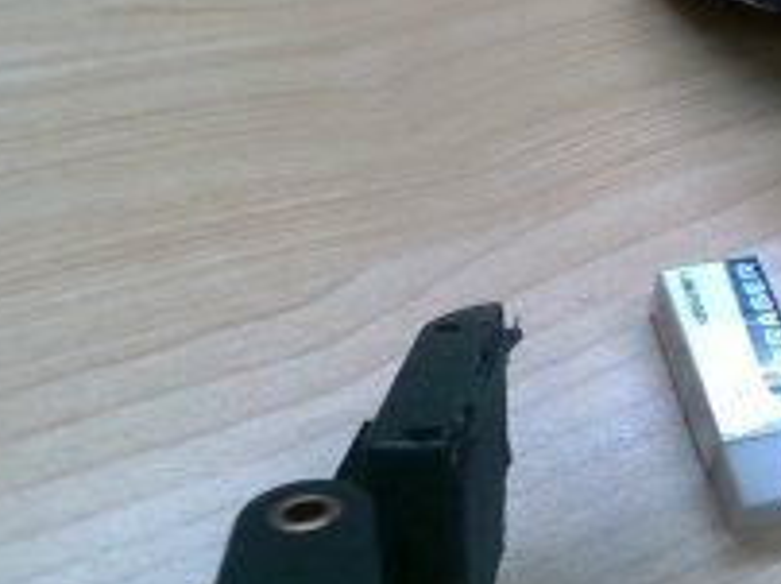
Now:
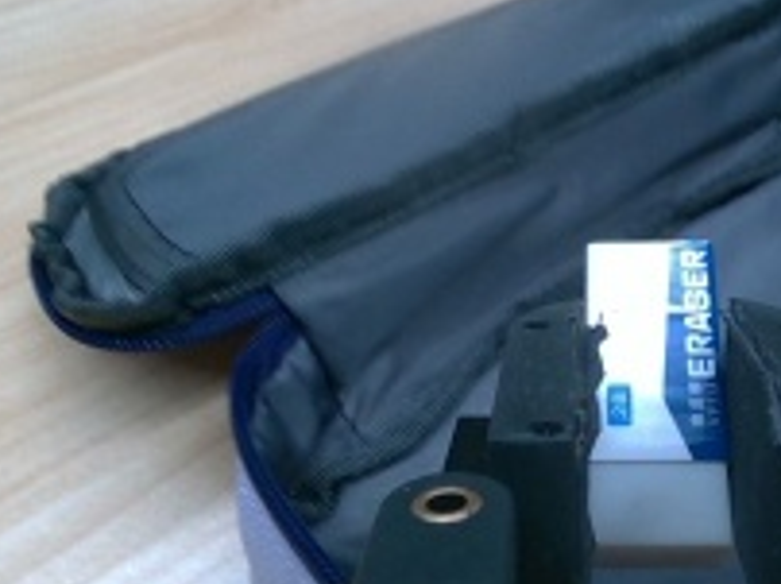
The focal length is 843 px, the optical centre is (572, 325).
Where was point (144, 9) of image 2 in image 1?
out of view
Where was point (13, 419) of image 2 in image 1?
[627, 93]
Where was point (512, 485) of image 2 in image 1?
on the gripper
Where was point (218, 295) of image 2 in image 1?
out of view
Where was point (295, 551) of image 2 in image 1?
out of view
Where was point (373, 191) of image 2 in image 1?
out of view
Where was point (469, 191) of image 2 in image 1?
out of view
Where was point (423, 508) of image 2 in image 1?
on the gripper
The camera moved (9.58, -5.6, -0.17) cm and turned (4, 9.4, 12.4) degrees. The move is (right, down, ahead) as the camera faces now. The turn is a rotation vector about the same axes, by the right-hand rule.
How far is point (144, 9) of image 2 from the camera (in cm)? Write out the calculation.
Match in image 1: out of view, so can't triangulate
Estimated depth ≈ 29.0 cm
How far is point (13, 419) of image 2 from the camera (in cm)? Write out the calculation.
Match in image 1: (627, 93)
Lens distortion: small
Corrected for the turn = (627, 93) rotated by (-4, -9.4, -12.4) degrees = (445, 162)
Shift in x = 445 - 13 = 432 px
Pixels from centre = 445 - 572 = -127 px
Depth = (focal length × move right - pixels from centre × move ahead) / shift = (843 × 9.58 - (-127) × (-0.17)) / 432 = (8075.94 - 21.59) / 432 = 8054.35 / 432 = 18.6 cm
